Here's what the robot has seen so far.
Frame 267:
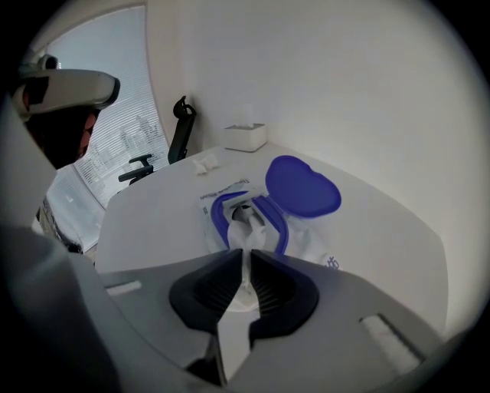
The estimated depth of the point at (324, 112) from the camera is 22.1 centimeters.
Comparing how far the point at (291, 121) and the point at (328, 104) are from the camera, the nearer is the point at (328, 104).
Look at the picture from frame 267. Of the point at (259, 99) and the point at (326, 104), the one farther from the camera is the point at (259, 99).
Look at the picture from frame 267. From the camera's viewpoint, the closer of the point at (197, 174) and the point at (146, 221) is the point at (146, 221).
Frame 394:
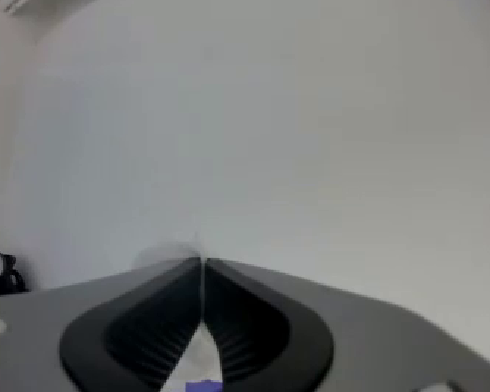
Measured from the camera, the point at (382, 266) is 57.4 centimeters away.
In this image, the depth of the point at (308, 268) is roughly 60.3 centimeters.
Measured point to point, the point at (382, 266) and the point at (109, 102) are 110.9 centimeters apart.
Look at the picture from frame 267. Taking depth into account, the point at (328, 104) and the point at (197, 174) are 36.9 centimeters apart.
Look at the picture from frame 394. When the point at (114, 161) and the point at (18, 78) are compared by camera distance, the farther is the point at (18, 78).
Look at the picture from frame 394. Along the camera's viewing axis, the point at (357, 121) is 60.7 centimeters out.
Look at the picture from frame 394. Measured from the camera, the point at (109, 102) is 75.0 centimeters away.
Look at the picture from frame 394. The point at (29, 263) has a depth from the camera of 75.4 centimeters.
